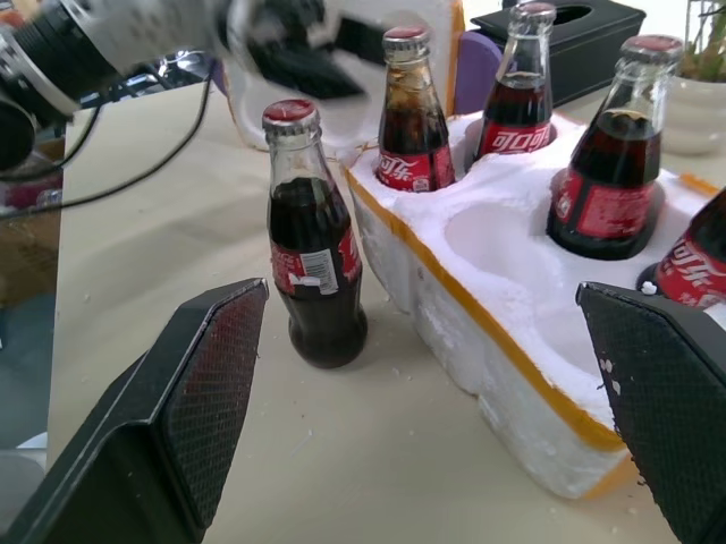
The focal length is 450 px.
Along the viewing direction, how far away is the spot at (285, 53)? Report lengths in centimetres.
around 27.2cm

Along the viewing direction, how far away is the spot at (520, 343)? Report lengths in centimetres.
around 20.0cm

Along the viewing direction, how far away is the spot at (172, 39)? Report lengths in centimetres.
around 29.3cm

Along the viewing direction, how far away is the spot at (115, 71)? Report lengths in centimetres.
around 29.9cm

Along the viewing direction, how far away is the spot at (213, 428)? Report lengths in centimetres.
around 7.1cm

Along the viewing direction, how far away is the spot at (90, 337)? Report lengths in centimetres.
around 35.6cm

